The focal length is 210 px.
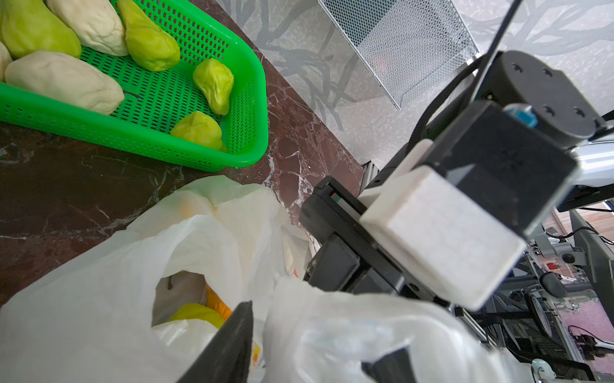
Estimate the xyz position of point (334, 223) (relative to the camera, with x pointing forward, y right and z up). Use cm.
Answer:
(12.6, 1.7, -1.8)

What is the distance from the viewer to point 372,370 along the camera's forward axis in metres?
0.065

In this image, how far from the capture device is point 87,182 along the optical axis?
261 mm

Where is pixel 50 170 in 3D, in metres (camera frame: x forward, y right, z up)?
(0.244, -0.290, 0.021)

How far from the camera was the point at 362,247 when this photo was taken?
0.399 ft

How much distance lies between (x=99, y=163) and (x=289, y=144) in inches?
13.80

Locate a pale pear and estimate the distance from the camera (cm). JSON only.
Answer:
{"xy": [182, 288], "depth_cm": 28.0}

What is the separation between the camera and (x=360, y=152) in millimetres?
783

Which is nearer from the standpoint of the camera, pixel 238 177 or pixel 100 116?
pixel 100 116

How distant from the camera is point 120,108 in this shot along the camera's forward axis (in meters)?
0.309

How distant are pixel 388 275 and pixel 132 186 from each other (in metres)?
0.330

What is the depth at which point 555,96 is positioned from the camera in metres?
0.112

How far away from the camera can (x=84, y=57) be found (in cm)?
30.5

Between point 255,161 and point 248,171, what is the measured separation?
105mm

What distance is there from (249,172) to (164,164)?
142 millimetres

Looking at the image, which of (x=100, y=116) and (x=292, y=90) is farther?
(x=292, y=90)

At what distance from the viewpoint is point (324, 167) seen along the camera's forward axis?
23.28 inches

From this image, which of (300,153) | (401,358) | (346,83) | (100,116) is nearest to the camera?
(401,358)
